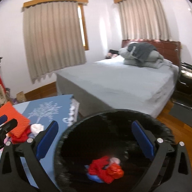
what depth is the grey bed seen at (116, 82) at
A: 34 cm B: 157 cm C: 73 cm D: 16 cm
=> C
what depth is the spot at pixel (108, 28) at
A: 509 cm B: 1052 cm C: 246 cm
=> C
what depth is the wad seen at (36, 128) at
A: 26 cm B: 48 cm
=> A
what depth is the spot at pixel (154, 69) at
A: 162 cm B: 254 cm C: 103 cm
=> C
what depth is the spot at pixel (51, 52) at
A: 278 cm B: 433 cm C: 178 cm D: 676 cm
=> C
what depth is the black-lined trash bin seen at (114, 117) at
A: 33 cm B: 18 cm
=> A
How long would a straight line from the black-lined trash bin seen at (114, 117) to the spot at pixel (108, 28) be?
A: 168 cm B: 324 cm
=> B
